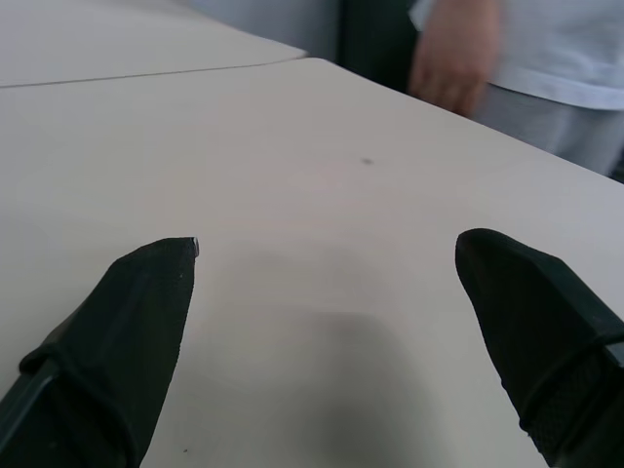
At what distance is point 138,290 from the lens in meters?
0.067

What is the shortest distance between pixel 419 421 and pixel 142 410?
64 mm

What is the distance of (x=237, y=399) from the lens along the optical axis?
3.56 inches

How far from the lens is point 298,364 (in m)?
0.103

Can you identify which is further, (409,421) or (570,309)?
(409,421)

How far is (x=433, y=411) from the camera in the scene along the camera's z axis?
95 millimetres

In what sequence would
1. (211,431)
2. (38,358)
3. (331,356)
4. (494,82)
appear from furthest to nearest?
1. (494,82)
2. (331,356)
3. (211,431)
4. (38,358)

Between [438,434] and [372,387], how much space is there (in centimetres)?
1.9

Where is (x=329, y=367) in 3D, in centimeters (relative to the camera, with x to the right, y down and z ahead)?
(0.6, 3.6, 10.4)

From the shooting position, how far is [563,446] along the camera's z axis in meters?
0.063

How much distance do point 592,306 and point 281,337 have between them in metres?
0.072

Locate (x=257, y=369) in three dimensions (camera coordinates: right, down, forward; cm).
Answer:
(-1.3, 3.5, 9.8)

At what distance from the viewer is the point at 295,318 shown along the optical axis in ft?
0.365

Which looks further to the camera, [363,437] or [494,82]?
[494,82]

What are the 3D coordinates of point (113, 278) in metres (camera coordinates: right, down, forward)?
(-0.034, 0.008, 0.068)

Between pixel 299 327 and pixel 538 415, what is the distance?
2.39 inches

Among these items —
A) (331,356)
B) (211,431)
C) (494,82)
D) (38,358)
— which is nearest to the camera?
(38,358)

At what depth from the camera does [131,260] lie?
0.074m

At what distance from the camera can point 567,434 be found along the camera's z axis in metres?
0.063

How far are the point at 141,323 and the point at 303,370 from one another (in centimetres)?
5.0

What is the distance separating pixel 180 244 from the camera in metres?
0.091

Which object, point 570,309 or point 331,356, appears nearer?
point 570,309
